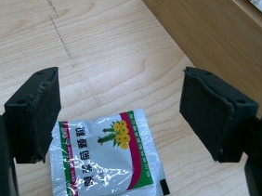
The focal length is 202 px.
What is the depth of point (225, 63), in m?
0.174
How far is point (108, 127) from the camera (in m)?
0.156
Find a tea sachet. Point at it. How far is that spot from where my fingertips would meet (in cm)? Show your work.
Where the fingertips would meet: pixel (125, 90), depth: about 11.2 cm
Tea sachet: pixel (106, 156), depth: about 14.9 cm
Forward = object depth - fingertip depth = 14.9 - 11.2 = 3.7 cm
Right of the fingertips: about -1.1 cm
Down from the fingertips: about 5.0 cm
Distance = sqrt(forward^2 + right^2 + down^2) = sqrt(3.7^2 + (-1.1)^2 + 5.0^2) = 6.3 cm
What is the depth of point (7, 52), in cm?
19.6
